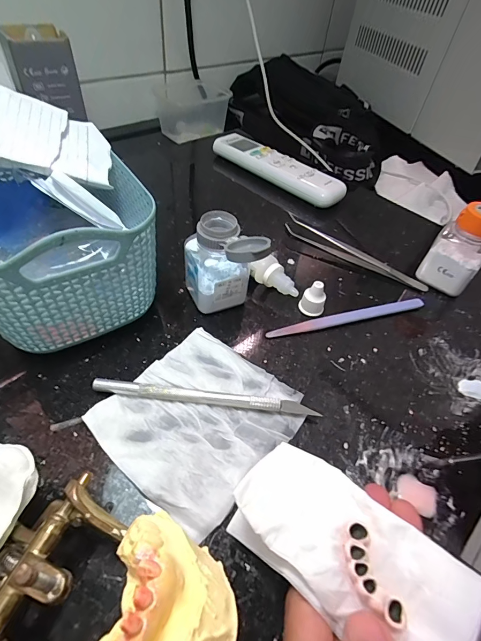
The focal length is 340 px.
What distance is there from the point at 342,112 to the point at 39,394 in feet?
1.77

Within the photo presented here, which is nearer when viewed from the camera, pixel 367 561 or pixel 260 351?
pixel 367 561

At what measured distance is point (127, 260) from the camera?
0.20 meters

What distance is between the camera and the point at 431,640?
0.12 meters

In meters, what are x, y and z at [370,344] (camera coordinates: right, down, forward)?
(0.099, 0.019, 0.262)

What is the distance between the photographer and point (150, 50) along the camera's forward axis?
50.8cm

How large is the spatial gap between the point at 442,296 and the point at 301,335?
0.475 feet

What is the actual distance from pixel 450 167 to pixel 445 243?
0.823 ft

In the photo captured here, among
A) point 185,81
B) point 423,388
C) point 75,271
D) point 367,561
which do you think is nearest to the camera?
point 367,561

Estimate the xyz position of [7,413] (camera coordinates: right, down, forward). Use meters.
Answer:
(-0.138, 0.055, 0.204)

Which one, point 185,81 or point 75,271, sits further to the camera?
point 185,81

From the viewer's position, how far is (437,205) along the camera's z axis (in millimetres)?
452

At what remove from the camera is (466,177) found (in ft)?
1.54

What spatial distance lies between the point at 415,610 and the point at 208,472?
0.11 meters

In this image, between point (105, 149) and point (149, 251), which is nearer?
point (149, 251)

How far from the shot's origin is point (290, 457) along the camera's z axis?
0.17 metres

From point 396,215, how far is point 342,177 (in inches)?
3.85

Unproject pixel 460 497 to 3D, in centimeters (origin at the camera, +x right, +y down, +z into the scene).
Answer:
(12.3, 9.9, 19.2)

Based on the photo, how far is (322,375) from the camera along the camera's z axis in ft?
0.79

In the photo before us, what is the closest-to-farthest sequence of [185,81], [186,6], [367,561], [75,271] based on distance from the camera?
1. [367,561]
2. [75,271]
3. [186,6]
4. [185,81]

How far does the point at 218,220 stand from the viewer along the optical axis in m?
0.24

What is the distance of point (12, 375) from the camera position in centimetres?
21.9

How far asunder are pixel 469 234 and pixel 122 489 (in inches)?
11.95
